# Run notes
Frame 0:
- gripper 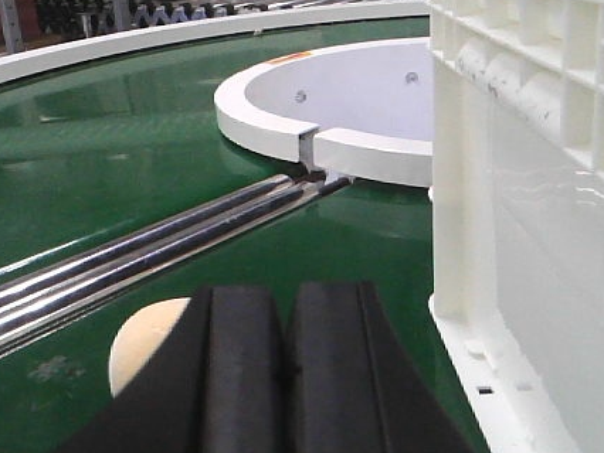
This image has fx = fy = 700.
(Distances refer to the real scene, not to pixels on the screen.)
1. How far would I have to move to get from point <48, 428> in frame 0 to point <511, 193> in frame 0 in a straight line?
roughly 28.0 centimeters
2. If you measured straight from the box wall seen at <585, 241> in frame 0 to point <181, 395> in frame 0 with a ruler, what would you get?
roughly 18.1 centimeters
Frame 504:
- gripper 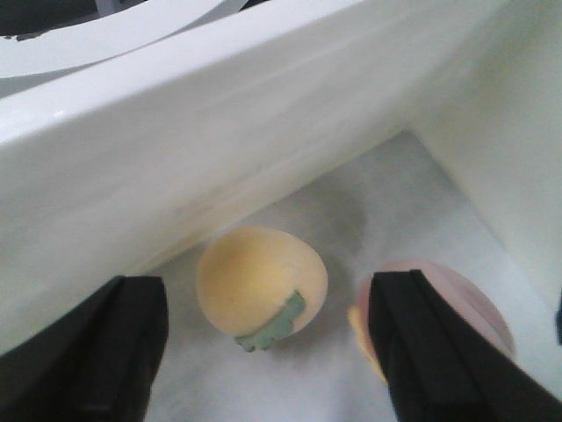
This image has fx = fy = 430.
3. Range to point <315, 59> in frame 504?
roughly 18.3 centimeters
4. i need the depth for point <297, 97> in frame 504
roughly 20.3 centimeters
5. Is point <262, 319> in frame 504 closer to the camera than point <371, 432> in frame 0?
no
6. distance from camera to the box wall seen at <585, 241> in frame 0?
roughly 23.2 centimeters
